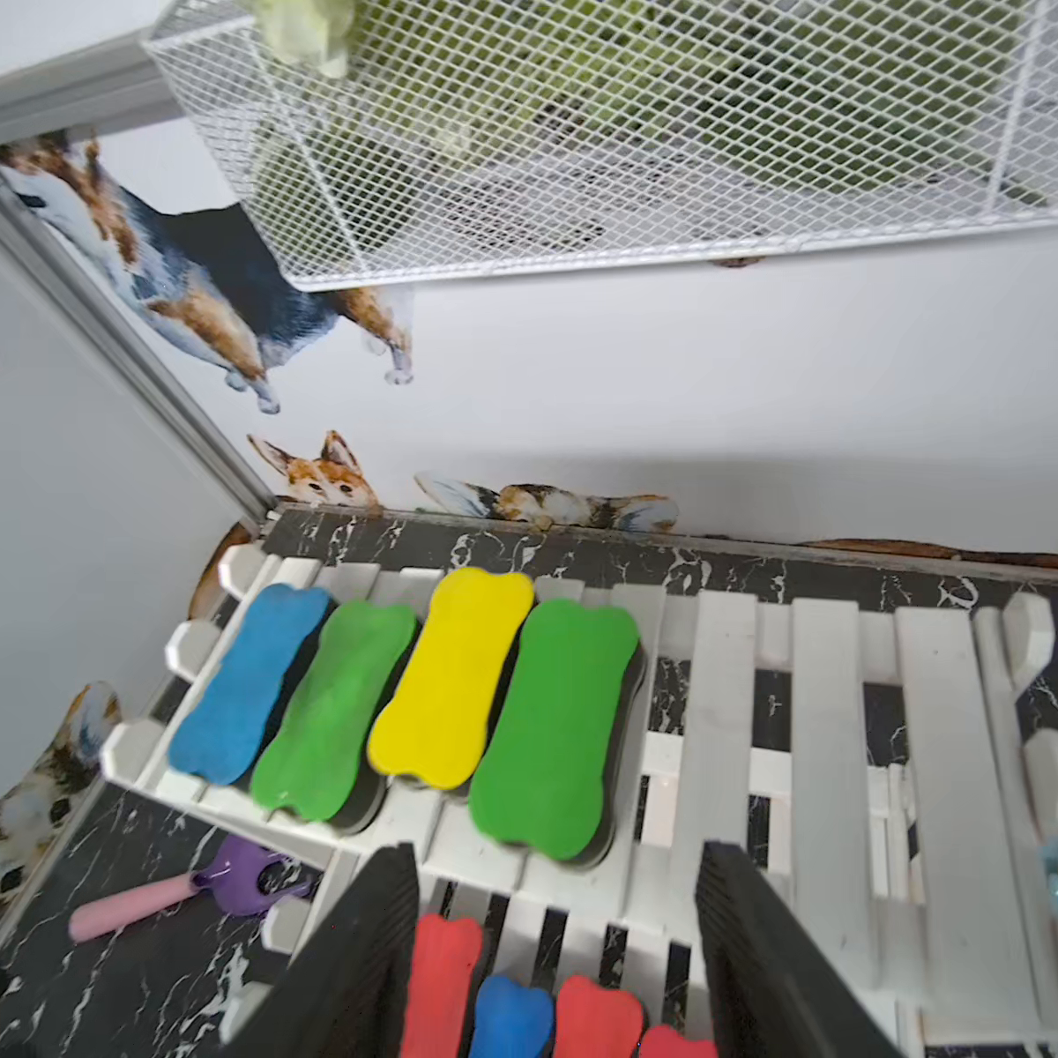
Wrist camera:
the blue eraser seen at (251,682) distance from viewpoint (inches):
8
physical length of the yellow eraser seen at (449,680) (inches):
3
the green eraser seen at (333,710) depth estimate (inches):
8
